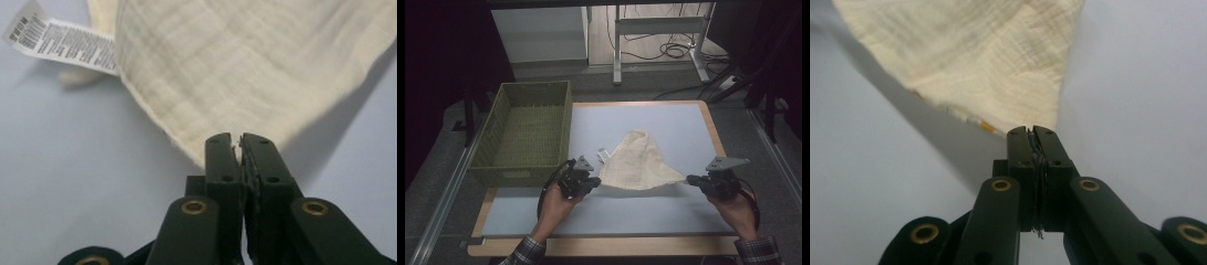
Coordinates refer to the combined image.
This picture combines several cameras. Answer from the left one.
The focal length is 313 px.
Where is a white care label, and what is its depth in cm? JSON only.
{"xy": [61, 41], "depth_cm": 18.3}
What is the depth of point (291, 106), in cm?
16.9
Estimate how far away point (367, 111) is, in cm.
18.6
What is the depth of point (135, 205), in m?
0.15
